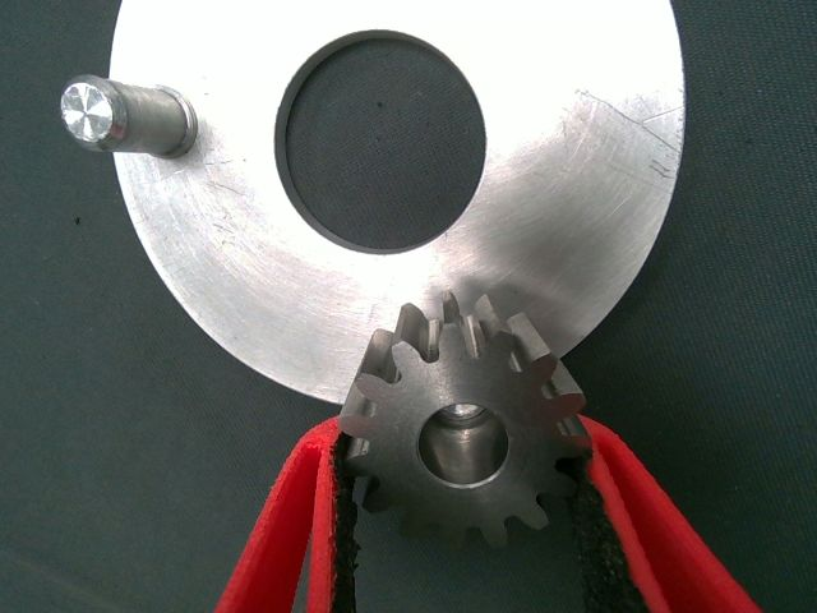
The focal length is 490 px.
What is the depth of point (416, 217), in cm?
12.3
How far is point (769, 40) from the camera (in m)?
0.106
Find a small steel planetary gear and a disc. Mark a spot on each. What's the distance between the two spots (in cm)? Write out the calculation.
Small steel planetary gear: pixel (501, 409), depth ≈ 7.7 cm
Disc: pixel (577, 82), depth ≈ 10.6 cm
Offset across the image ≈ 6.9 cm
Depth offset = 10.6 − 7.7 = 2.9 cm
Straight-line distance = √(offset across the image² + depth offset²) = √(6.9² + 2.9²) = 7.5 cm
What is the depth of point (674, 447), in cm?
13.5
